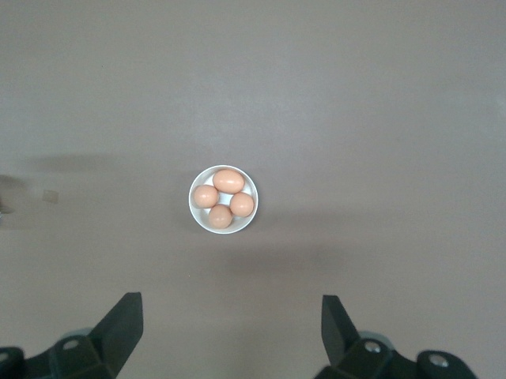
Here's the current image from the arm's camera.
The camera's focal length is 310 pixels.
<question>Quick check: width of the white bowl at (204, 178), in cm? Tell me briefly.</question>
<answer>The white bowl at (204, 178) has a width of 12.0 cm.</answer>
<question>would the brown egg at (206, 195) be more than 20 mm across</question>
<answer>Yes.</answer>
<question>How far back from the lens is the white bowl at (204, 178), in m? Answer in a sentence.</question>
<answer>The camera is separated from the white bowl at (204, 178) by 0.540 m.</answer>
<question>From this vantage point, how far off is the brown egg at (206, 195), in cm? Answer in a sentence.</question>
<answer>In this image, the depth of the brown egg at (206, 195) is roughly 52.1 cm.</answer>
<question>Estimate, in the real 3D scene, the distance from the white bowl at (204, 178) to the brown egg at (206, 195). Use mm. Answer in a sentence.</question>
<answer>The vector from the white bowl at (204, 178) to the brown egg at (206, 195) has a length of 37 mm.</answer>
